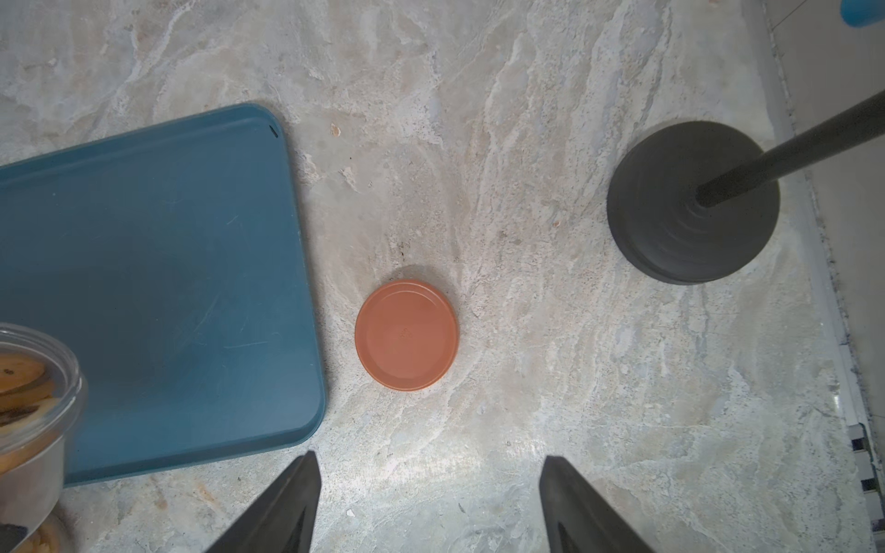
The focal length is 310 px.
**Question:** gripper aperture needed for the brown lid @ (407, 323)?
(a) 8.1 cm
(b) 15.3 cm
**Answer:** (a) 8.1 cm

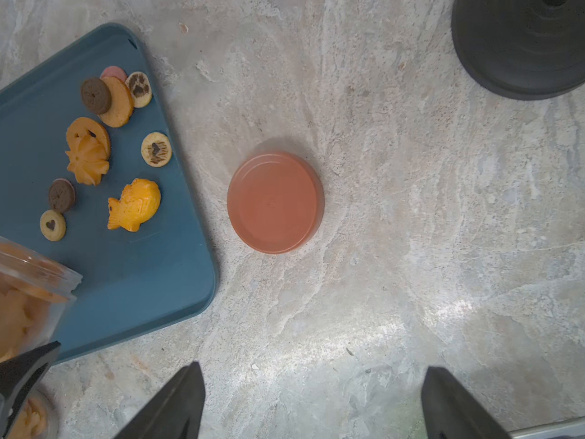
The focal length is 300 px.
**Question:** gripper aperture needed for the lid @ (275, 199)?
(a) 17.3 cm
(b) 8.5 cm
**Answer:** (b) 8.5 cm

